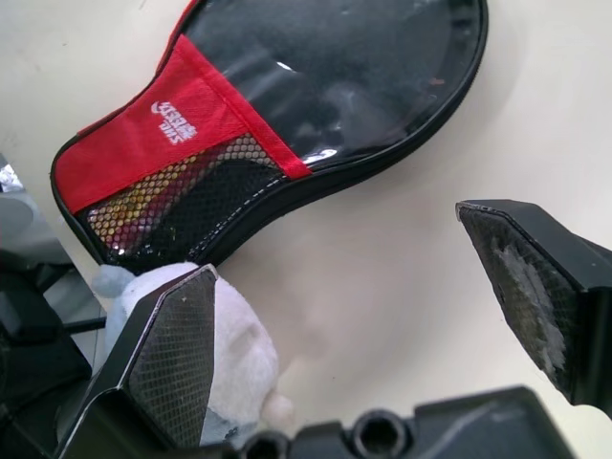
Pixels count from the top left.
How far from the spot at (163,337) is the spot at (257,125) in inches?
6.3 in.

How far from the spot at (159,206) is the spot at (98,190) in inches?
1.5 in.

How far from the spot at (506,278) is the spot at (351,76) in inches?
6.7 in.

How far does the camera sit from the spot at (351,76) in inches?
8.6 in.

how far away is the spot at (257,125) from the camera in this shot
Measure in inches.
8.4 in.

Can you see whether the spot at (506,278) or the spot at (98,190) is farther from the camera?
The spot at (98,190).

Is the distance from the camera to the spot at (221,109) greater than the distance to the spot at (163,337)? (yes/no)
Yes.

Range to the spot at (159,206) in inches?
8.1 in.

